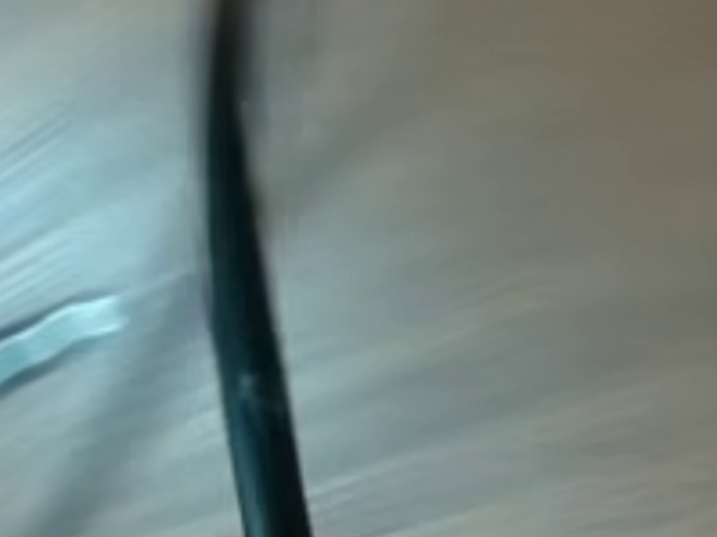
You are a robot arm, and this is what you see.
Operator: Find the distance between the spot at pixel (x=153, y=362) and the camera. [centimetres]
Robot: ~23.1 centimetres
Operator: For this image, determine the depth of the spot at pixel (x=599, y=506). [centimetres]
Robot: ~20.1 centimetres
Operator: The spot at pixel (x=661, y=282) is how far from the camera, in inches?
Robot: ~7.4 inches
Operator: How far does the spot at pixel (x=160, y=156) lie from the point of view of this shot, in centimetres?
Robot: ~22.0 centimetres
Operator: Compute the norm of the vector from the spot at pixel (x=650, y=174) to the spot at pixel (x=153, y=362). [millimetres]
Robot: ~103 millimetres
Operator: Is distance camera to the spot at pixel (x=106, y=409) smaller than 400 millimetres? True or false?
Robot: true
